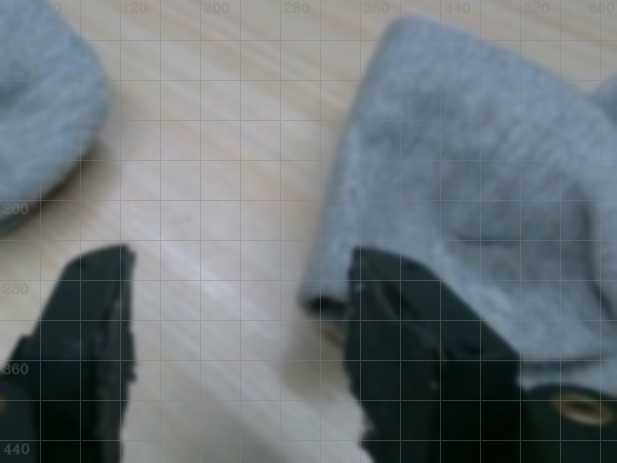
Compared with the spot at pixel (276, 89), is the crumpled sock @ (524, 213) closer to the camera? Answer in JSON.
{"result": true}
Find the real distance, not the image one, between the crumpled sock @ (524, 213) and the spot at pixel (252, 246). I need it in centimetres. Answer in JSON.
{"result_cm": 5.8}
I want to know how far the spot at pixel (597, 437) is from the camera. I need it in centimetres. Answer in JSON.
{"result_cm": 6.8}
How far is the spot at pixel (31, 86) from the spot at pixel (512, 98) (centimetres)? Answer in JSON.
{"result_cm": 11.2}
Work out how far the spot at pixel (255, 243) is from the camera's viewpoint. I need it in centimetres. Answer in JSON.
{"result_cm": 15.8}
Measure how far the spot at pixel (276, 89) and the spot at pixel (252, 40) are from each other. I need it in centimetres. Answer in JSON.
{"result_cm": 2.2}
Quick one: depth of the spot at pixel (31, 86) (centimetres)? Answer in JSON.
{"result_cm": 16.0}
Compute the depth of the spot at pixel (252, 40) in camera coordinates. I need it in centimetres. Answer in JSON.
{"result_cm": 20.2}
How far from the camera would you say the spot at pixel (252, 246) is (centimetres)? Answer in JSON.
{"result_cm": 15.7}
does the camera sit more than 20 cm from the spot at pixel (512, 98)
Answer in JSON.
{"result": false}
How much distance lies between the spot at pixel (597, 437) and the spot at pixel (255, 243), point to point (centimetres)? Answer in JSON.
{"result_cm": 10.0}
